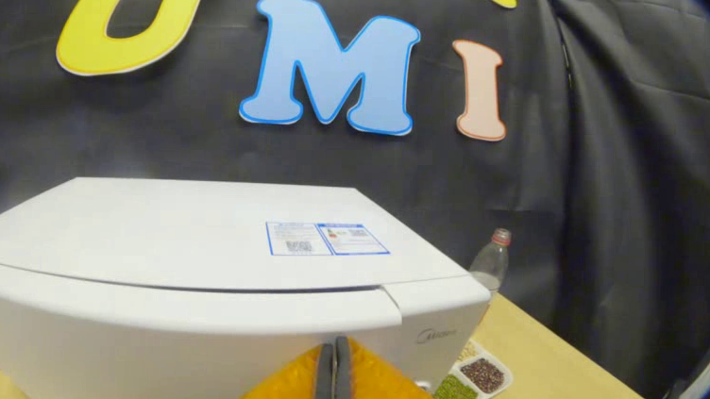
Prompt: What's the range from the camera to the spot at (429,186)? Round it. Write numbers in words.
Response: Twenty-seven inches

Prompt: What's the range from the camera to the white microwave at (176,307)? Round it. Write numbers in words.
Response: Five inches

Prompt: What's the range from the camera to the spot at (299,71)? Round it. Write numbers in words.
Response: Twenty-one inches

Prompt: What's the range from the camera to the spot at (277,213)? Round it. Write numbers in words.
Response: Eleven inches

Prompt: What's the range from the camera to the spot at (181,304)? Round it. Write numbers in words.
Response: Five inches

Prompt: What's the range from the camera to the spot at (511,57)? Round it. Write numbers in words.
Response: Twenty-eight inches

Prompt: The spot at (378,43): less than 50 inches from camera? Write 1 for yes and 0 for no.
Response: 1

Prompt: If I'm looking through this camera, how far away is the spot at (462,318)? Round it. Write numbers in words.
Response: Seven inches

